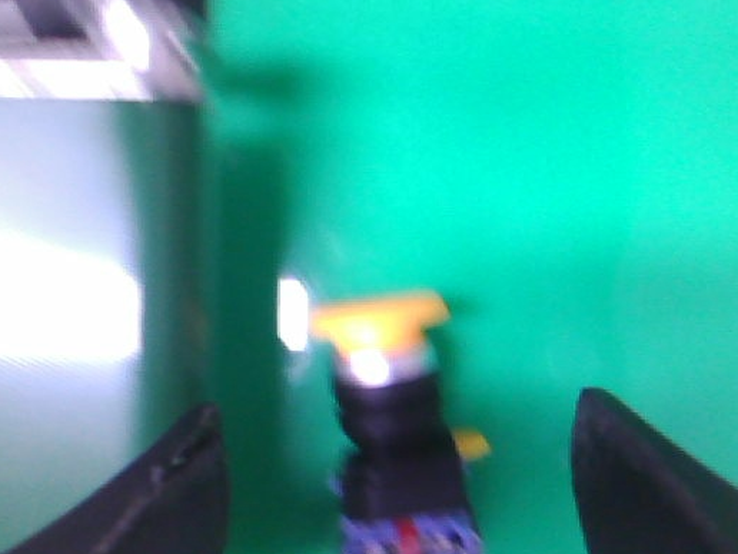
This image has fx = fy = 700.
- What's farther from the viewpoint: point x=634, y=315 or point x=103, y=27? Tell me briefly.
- Point x=634, y=315.
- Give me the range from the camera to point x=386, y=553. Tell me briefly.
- It's roughly 7.0 inches from the lens.
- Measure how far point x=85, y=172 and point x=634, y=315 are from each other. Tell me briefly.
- 6.1 inches or so.
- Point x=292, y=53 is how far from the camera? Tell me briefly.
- Its depth is about 8.2 inches.
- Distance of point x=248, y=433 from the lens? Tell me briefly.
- Its depth is about 8.1 inches.
